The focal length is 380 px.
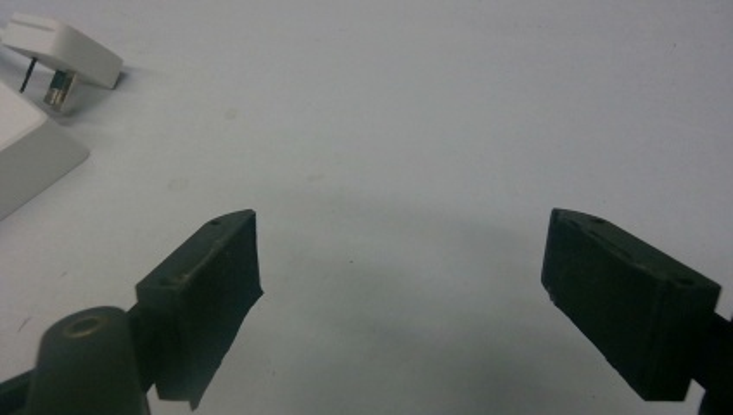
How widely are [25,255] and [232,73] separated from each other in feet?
0.394

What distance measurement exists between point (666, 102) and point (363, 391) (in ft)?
0.601

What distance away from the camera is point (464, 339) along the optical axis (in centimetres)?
12.2

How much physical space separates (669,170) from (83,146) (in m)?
0.252

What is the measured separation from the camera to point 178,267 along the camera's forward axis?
0.069 metres

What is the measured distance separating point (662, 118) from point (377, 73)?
13.2 centimetres

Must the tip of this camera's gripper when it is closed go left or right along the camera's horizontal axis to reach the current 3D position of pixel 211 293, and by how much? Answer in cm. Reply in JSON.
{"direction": "left", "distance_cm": 3.9}

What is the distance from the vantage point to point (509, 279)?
0.131 meters

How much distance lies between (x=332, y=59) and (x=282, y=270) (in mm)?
119

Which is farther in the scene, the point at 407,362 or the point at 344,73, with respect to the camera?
the point at 344,73

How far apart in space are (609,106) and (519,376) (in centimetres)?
13.1

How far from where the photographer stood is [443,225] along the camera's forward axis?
0.472 feet

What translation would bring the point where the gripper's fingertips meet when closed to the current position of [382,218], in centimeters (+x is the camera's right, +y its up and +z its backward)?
(-0.2, 0.2, -3.4)

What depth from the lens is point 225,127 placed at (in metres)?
0.176

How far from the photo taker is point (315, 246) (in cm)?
14.2

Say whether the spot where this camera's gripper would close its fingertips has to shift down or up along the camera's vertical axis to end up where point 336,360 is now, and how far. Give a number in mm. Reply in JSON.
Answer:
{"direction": "down", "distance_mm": 43}

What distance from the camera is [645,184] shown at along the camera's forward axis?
0.490ft

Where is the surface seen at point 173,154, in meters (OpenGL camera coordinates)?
(-0.087, 0.024, -0.169)

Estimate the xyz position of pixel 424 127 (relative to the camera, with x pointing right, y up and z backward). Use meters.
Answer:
(0.026, 0.036, -0.170)

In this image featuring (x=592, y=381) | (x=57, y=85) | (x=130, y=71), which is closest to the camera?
(x=592, y=381)

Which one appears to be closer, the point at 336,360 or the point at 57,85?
the point at 336,360

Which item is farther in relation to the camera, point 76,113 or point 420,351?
point 76,113

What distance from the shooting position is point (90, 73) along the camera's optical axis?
0.588 feet

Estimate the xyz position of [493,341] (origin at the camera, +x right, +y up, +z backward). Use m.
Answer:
(0.041, -0.043, -0.121)

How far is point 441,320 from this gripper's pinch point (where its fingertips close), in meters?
0.038

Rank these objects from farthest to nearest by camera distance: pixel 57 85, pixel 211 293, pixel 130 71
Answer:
1. pixel 130 71
2. pixel 57 85
3. pixel 211 293

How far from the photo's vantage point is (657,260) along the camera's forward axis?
0.068 metres
